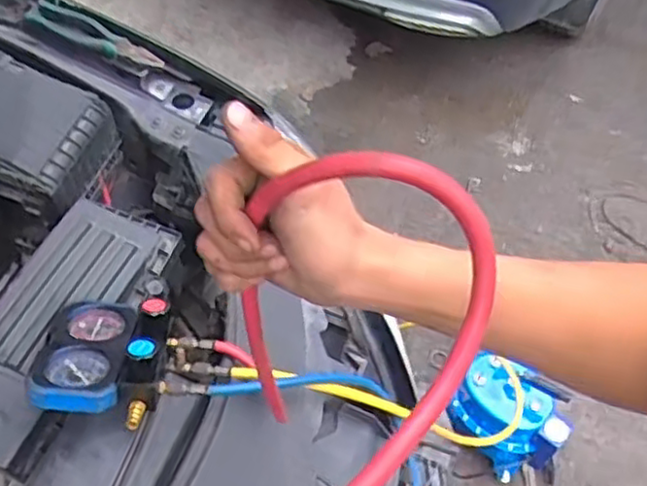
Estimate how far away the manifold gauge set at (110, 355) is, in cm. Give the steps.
Edge pixels: (33, 362), (166, 362)
Physical size ~ 14.0 cm
Apparent size = 166 - 33 = 133 px
Focal length ~ 690 px
Distance = focal length * physical size / apparent size = 690 * 14.0 / 133 = 72.6 cm
